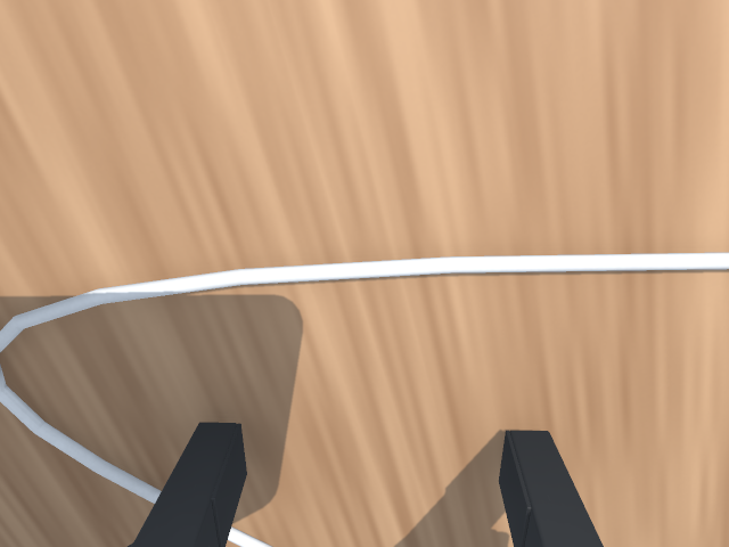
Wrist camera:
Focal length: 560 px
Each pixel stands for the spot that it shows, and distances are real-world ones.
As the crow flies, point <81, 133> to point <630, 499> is 13.8 centimeters.
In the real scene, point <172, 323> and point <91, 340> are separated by 1.8 centimeters, point to point.
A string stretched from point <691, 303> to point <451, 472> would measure 6.2 centimeters.
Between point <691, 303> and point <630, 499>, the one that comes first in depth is point <691, 303>.
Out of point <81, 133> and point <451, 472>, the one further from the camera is point <451, 472>.
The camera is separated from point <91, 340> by 11.4 centimeters.
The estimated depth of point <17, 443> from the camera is 12.7 centimeters.
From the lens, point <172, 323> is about 11.1 centimeters away.
